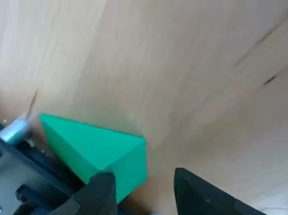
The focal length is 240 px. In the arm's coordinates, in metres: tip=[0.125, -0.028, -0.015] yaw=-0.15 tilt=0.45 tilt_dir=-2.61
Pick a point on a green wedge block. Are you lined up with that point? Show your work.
Green wedge block: pixel (98, 153)
Going straight down, the gripper lands at: (148, 163)
Gap right in the image ~ -0.021 m
Gap up in the image ~ 0.009 m
Image right, in the arm's axes = (cos(yaw), sin(yaw)) = (cos(-0.15), sin(-0.15)) = (0.989, -0.149)
Image up, in the arm's axes = (-sin(yaw), cos(yaw)) = (0.149, 0.989)
Move = gap right * image right + gap up * image up = -0.021 * (0.989, -0.149) + 0.009 * (0.149, 0.989) = (-0.019, 0.012) m
New position = tip + move = (0.125, -0.028) + (-0.019, 0.012) = (0.106, -0.016) m
Length of the move = sqrt((-0.019)**2 + 0.012**2) = 0.022 m
Lined up (within 0.02 m)? 0.022 >= 0.02, so no
